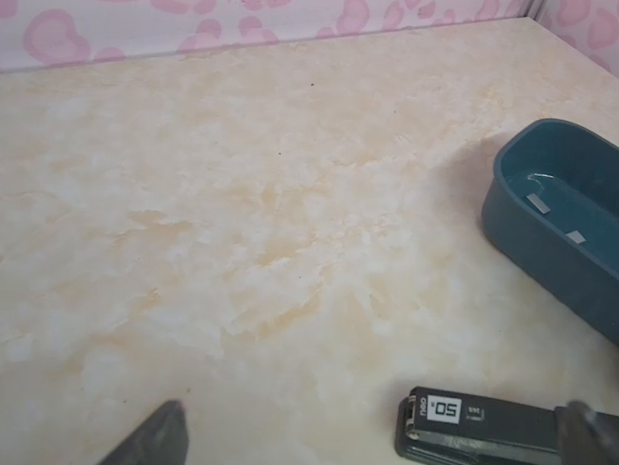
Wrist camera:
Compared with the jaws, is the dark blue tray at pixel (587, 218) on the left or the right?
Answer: right
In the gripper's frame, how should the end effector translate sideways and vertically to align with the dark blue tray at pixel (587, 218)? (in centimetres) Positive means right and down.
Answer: [23.4, 13.9]
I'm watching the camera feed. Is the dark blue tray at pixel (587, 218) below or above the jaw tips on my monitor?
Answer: above
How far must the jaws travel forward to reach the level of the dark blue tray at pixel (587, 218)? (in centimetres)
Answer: 31.5
